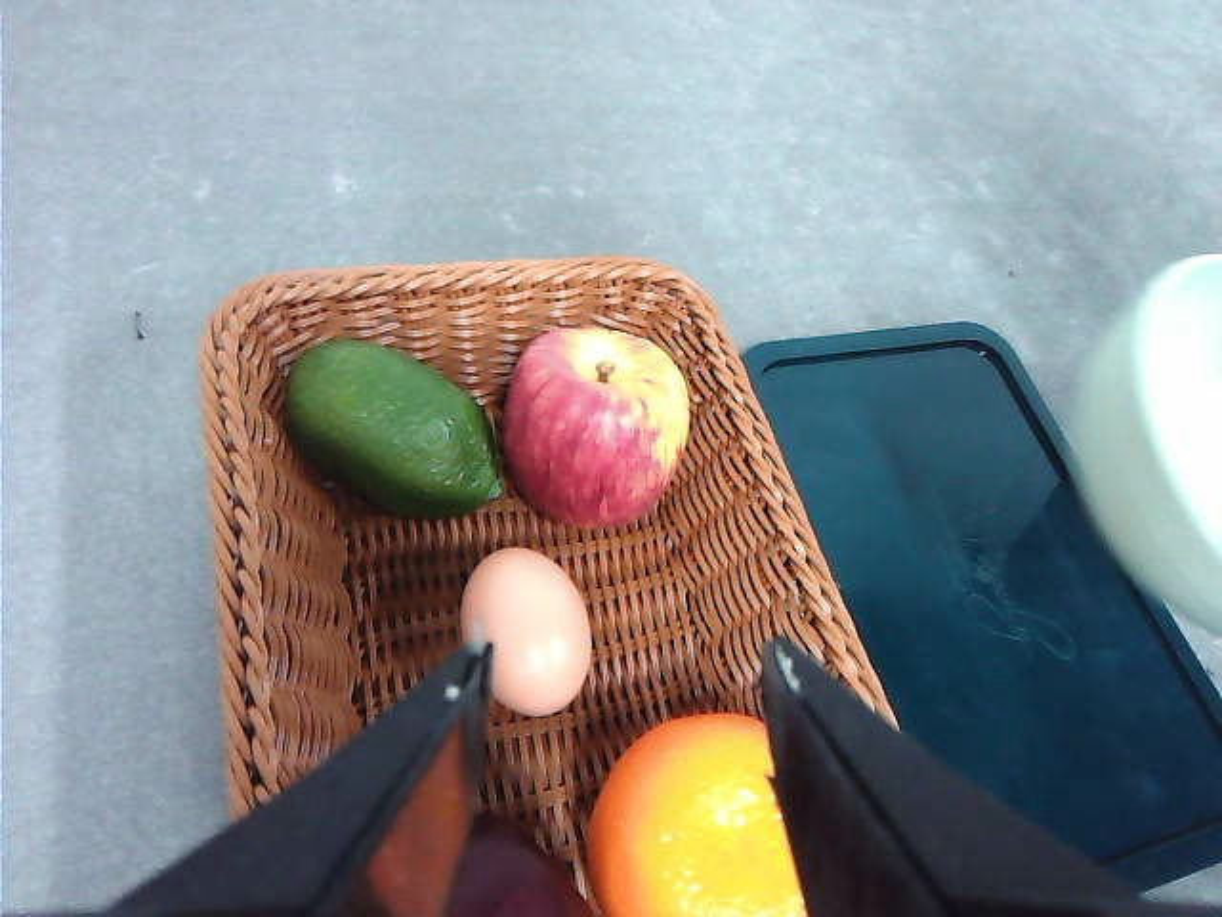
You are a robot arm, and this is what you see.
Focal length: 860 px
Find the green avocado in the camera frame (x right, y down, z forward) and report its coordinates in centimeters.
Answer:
(-8.6, -1.1, 30.3)
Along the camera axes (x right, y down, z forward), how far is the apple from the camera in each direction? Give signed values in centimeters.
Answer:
(-1.3, -1.2, 30.0)
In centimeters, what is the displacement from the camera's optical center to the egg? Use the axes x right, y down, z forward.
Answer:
(-3.6, 5.8, 28.6)
